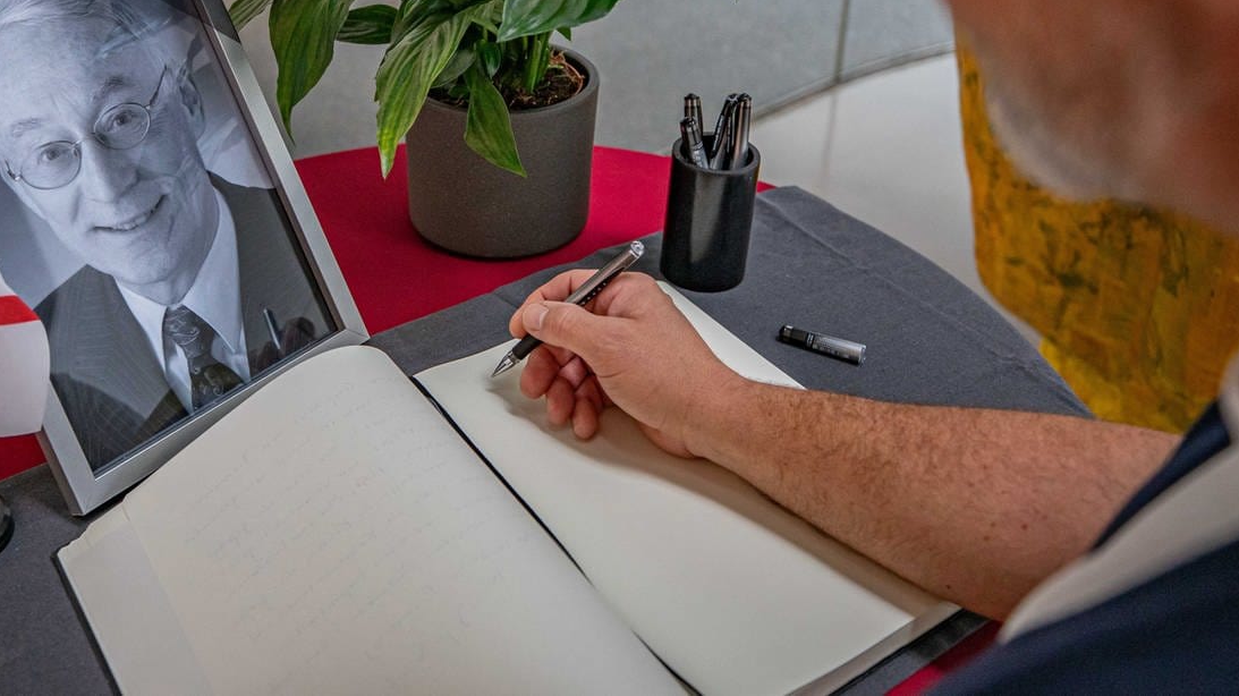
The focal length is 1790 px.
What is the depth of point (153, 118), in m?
1.061
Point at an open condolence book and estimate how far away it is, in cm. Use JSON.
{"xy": [465, 558], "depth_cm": 89.4}
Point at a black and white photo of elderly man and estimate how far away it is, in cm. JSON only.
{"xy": [135, 208], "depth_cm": 104.4}
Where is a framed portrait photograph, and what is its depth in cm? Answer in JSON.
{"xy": [113, 180], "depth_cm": 103.8}
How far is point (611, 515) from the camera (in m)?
0.979
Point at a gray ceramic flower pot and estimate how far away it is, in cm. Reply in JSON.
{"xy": [497, 193], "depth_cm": 121.4}
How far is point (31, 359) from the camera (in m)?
0.936
